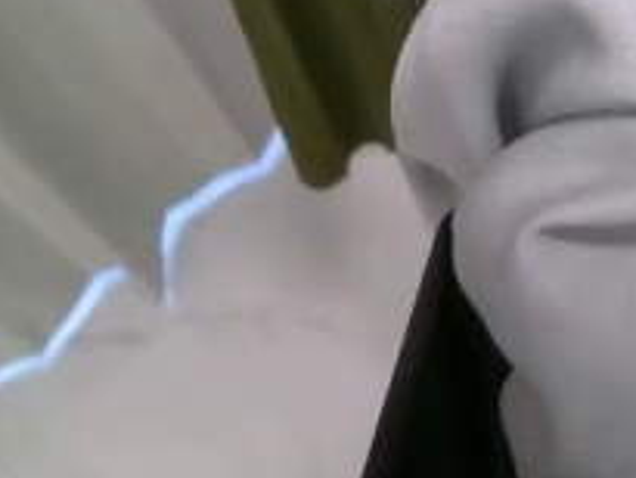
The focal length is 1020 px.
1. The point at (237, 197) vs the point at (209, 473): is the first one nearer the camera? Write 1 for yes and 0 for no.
0
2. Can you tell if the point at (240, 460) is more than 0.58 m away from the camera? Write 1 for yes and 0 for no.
1
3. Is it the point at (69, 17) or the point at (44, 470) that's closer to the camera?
point at (69, 17)
